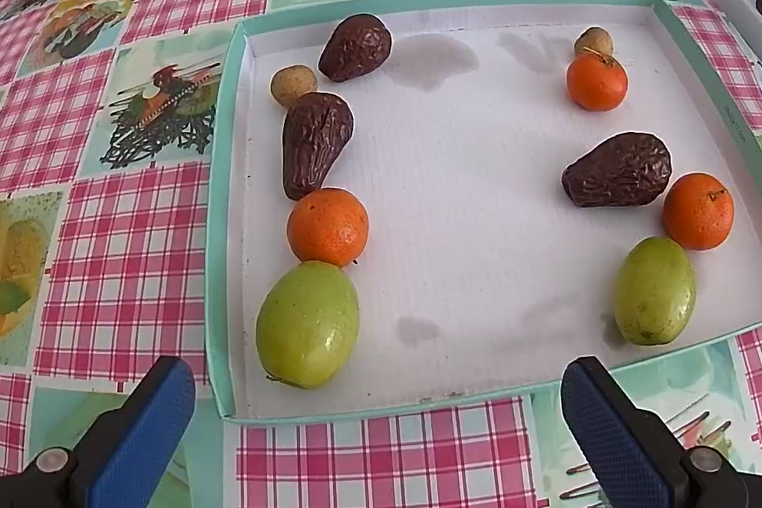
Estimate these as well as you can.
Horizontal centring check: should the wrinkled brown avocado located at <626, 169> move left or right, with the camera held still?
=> left
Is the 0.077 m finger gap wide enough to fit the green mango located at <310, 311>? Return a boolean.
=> true
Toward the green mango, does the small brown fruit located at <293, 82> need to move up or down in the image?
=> down
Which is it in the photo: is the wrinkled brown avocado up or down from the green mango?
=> up
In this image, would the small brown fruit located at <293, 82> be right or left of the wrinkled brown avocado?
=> left
